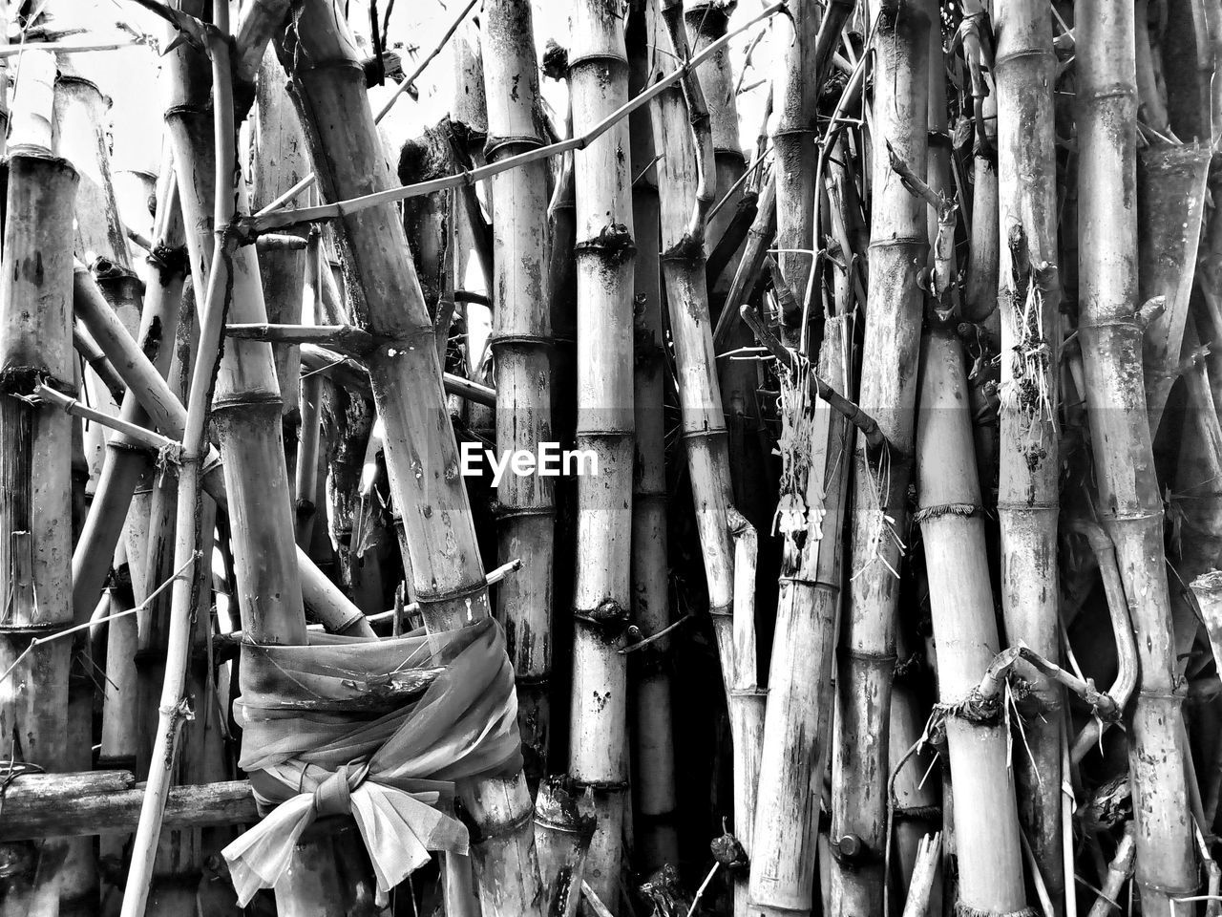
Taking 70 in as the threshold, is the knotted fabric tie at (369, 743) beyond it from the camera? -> no
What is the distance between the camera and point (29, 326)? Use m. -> 1.634 m
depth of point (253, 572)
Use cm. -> 145.2 cm
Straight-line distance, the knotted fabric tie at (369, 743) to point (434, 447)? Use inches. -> 13.4 in
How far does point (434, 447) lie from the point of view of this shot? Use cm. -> 147.0 cm
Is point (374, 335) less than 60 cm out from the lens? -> no
